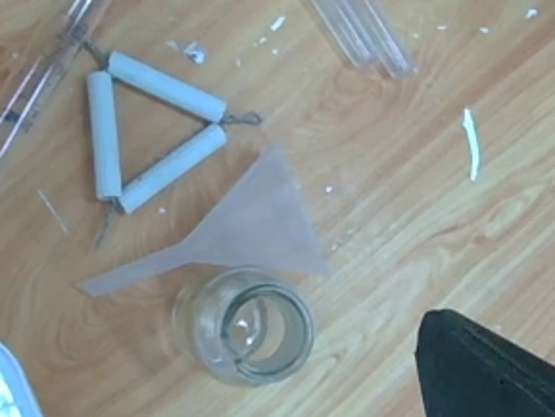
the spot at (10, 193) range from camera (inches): 14
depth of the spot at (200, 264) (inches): 14
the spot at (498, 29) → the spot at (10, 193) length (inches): 9
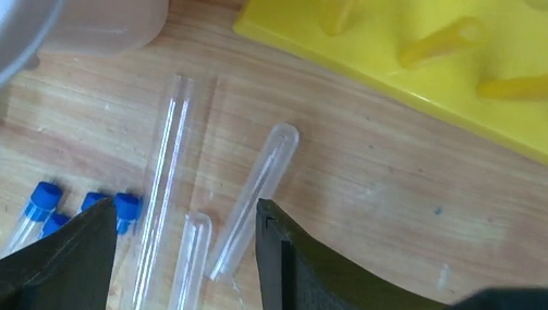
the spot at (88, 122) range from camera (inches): 8
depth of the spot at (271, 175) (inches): 8
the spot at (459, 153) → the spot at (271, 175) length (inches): 3
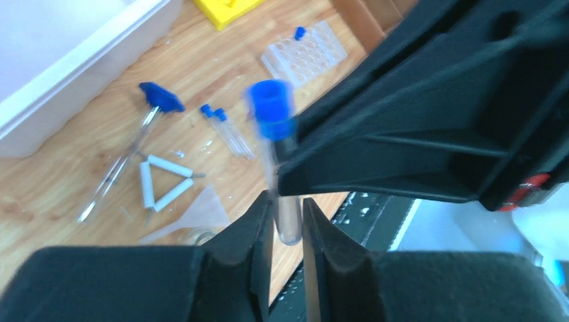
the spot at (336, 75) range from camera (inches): 21
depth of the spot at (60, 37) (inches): 13
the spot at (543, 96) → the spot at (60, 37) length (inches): 17
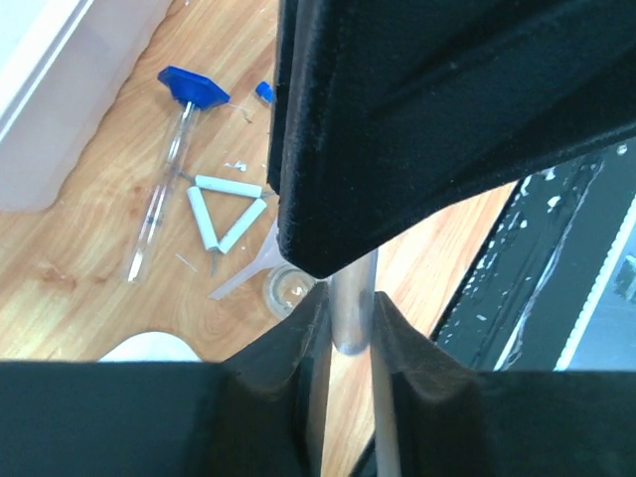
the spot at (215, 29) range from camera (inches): 16
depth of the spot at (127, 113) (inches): 15
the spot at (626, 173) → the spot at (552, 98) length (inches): 19
